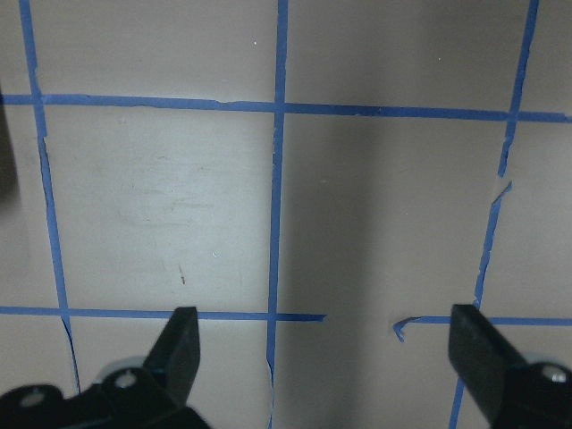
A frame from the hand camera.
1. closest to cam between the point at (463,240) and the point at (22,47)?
the point at (22,47)
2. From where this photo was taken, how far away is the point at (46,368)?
50.8 cm
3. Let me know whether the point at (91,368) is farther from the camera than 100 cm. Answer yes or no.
no
